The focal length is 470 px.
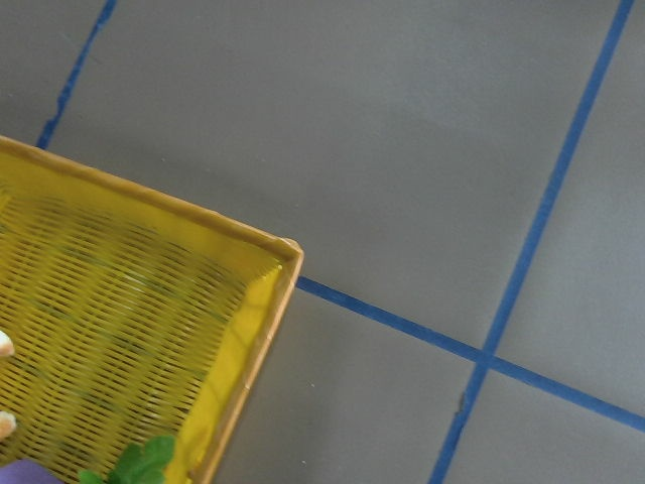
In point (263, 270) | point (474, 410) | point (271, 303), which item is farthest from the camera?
point (474, 410)

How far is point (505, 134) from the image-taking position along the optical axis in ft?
1.22

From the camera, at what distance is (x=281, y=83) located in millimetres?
384

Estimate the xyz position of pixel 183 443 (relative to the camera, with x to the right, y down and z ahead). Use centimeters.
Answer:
(-10.2, 14.8, 34.0)

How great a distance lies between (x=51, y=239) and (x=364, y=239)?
24.8 cm

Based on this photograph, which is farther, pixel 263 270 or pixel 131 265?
pixel 131 265

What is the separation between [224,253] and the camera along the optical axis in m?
0.34

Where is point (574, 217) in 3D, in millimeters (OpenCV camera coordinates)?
(195, -18, 361)

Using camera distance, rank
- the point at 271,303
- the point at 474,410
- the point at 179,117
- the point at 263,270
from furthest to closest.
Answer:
the point at 179,117, the point at 474,410, the point at 263,270, the point at 271,303

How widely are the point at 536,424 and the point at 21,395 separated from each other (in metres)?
0.39

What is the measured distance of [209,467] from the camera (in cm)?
29.4

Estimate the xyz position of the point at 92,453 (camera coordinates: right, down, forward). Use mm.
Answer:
(-174, 160, 350)

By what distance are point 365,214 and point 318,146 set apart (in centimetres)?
6.7

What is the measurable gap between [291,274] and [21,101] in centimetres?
28.9

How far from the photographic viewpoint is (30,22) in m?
0.40

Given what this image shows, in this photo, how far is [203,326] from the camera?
36.0cm

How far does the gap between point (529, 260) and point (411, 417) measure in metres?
0.15

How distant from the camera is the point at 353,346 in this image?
0.36 m

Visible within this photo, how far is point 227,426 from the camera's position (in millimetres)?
295

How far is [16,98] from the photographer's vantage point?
0.40 metres

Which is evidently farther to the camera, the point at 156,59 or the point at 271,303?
the point at 156,59

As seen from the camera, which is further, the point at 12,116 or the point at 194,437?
the point at 12,116

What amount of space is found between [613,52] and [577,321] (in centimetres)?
21.6
